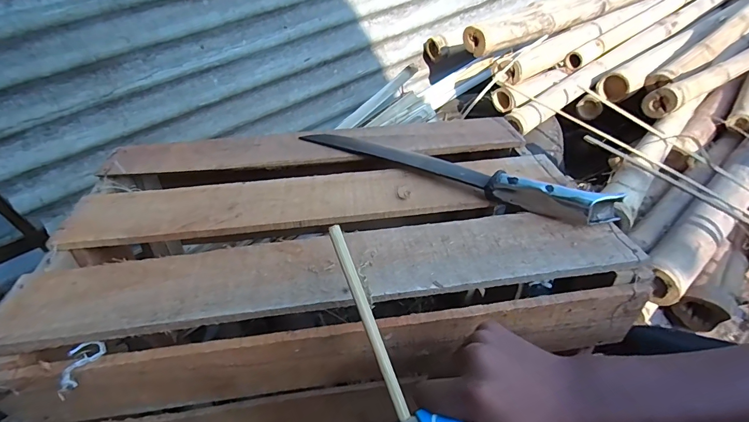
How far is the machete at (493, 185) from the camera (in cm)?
47.3
